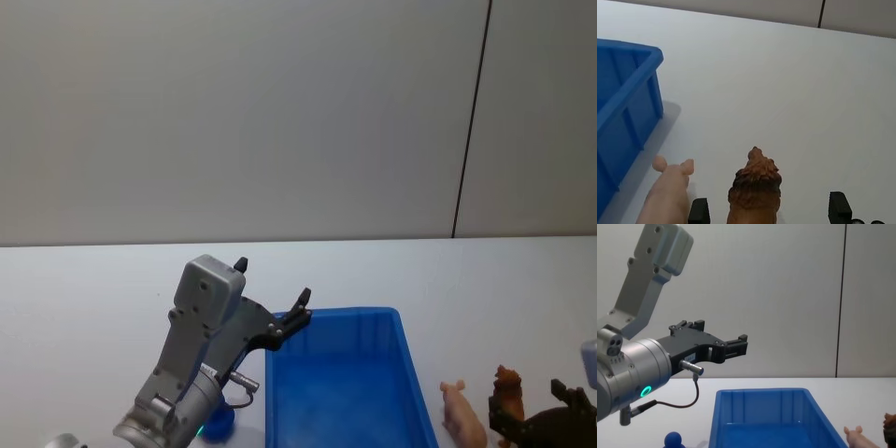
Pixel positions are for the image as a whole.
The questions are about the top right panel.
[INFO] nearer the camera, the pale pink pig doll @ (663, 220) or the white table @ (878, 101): the pale pink pig doll
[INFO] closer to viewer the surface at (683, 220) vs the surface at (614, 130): the surface at (683, 220)
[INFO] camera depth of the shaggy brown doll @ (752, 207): 17.0 cm
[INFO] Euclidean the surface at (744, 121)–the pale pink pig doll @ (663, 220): 15.6 cm
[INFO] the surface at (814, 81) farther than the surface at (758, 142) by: 8.2 cm
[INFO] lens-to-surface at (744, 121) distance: 31.3 cm
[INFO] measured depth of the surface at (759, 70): 38.8 cm
